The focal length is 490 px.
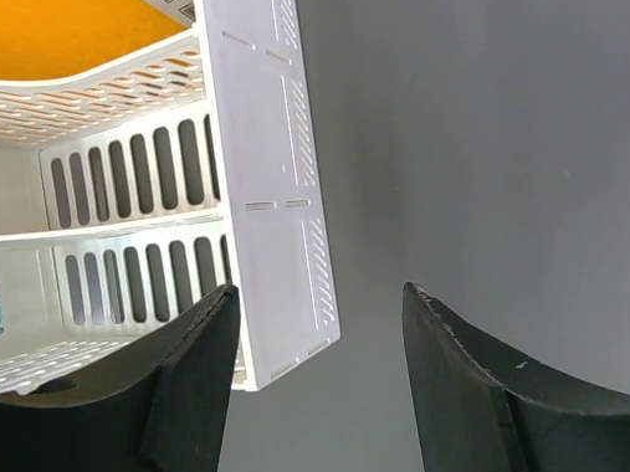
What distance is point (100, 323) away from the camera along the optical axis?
388mm

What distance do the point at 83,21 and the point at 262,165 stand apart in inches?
5.10

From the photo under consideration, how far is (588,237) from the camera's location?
0.745 feet

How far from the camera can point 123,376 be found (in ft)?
0.259

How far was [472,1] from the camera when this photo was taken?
241 mm

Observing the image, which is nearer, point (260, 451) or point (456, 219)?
point (456, 219)

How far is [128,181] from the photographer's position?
0.358 meters

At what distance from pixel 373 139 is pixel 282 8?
0.300ft

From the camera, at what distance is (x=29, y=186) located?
15.32 inches

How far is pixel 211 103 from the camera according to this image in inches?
8.39

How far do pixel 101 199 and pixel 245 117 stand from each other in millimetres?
199

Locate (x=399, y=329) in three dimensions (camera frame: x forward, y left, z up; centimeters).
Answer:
(27.6, -4.8, -5.3)

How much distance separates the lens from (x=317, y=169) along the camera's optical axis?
0.953 feet

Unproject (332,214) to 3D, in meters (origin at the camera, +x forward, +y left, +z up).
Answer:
(0.289, -0.010, 0.013)

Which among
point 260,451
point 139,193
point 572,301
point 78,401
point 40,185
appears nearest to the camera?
point 78,401

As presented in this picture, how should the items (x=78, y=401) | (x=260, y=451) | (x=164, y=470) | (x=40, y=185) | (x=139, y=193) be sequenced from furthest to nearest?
(x=40, y=185) > (x=139, y=193) > (x=260, y=451) > (x=164, y=470) > (x=78, y=401)

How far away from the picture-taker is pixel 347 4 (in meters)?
0.272

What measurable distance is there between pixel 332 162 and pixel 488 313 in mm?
121

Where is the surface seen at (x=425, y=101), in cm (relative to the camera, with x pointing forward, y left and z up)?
(25.7, -5.9, 7.2)

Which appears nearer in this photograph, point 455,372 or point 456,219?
point 455,372

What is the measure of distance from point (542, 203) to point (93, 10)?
24.9 centimetres

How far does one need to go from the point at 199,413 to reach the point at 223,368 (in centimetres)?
2.3
